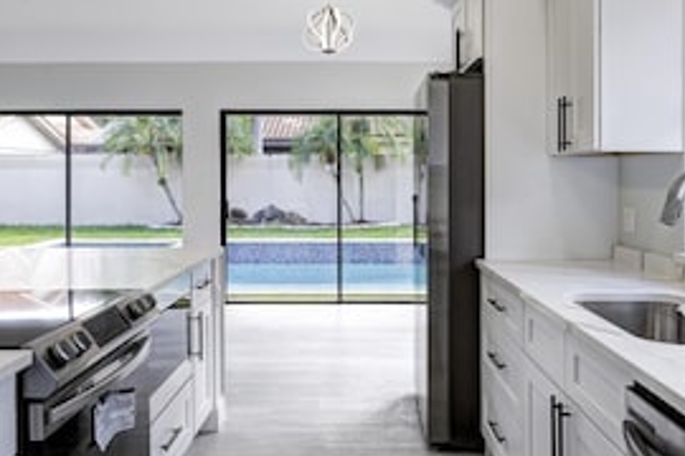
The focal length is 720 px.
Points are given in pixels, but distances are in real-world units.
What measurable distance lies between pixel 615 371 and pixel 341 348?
3.93 metres

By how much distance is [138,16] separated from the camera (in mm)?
6440

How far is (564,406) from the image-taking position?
2.10 m

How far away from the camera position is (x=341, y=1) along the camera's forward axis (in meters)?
6.30

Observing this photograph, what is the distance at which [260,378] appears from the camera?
466 centimetres

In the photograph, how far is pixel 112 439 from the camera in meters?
1.88

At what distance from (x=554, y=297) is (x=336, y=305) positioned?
16.9 ft

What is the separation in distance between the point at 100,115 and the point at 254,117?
1567 millimetres

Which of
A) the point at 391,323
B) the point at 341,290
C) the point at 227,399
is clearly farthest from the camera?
the point at 341,290

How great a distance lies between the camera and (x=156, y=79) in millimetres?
6953

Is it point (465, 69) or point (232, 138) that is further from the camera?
point (232, 138)

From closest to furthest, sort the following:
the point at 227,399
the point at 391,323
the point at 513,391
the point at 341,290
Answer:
the point at 513,391 → the point at 227,399 → the point at 391,323 → the point at 341,290

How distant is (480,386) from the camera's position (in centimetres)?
345

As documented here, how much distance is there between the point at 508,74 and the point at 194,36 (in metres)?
4.22

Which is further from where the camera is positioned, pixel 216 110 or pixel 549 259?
pixel 216 110

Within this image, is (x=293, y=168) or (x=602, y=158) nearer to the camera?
(x=602, y=158)

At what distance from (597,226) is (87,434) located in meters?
2.56

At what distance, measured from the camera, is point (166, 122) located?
751 cm

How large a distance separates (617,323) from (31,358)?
6.08 feet

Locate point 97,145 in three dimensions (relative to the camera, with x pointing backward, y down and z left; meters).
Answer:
(-7.78, -0.92, 2.74)

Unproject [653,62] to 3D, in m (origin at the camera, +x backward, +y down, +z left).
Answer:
(-2.81, -0.63, -1.15)

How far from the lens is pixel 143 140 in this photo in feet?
25.3

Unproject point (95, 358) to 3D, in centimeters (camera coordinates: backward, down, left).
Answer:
(-173, 31, 61)
